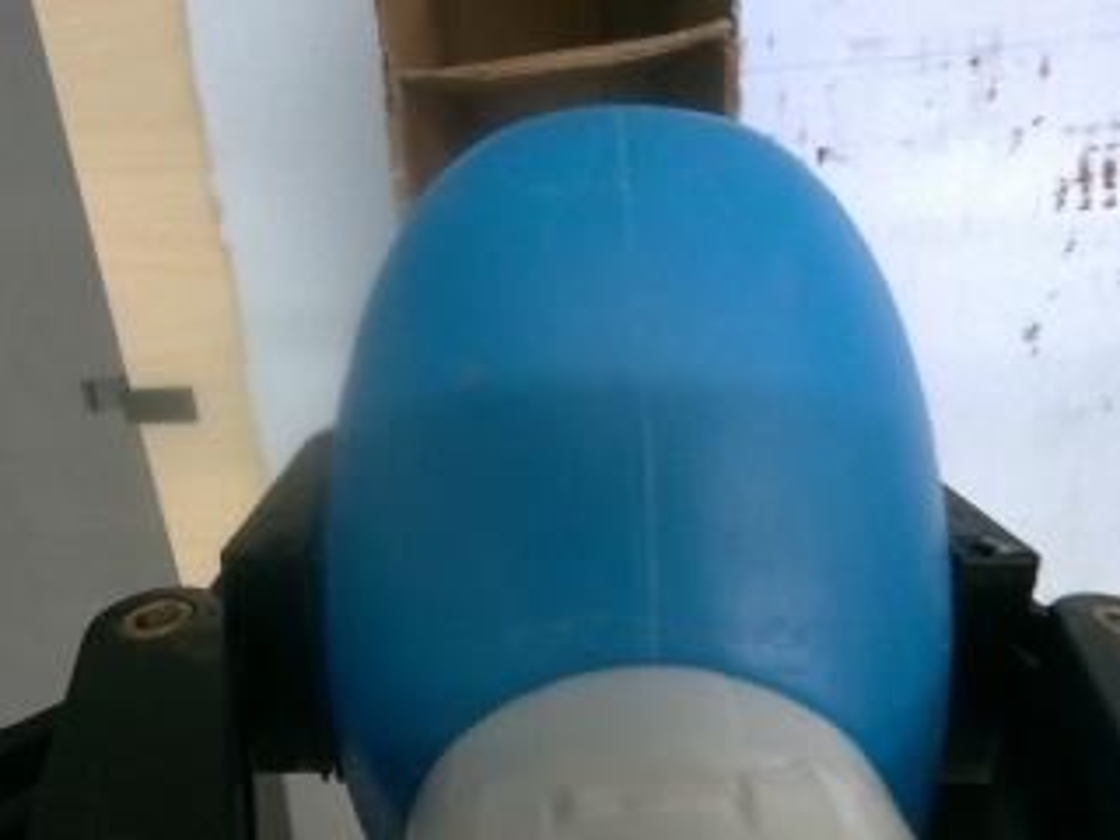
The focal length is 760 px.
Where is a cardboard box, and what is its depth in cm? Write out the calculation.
Location: (547, 68)
Endpoints: (391, 105), (736, 73)
Apparent span = √((736 − 391)² + (105 − 73)²) = 346 px
Real span ≈ 9.8 cm
Distance from the camera = focal length × real span ÷ apparent span = 760 × 9.8 ÷ 346 = 21.5 cm
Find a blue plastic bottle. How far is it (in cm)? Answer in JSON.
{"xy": [635, 491], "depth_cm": 6.4}
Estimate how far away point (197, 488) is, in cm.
47.2
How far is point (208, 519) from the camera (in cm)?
47.8
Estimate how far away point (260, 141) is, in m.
0.390
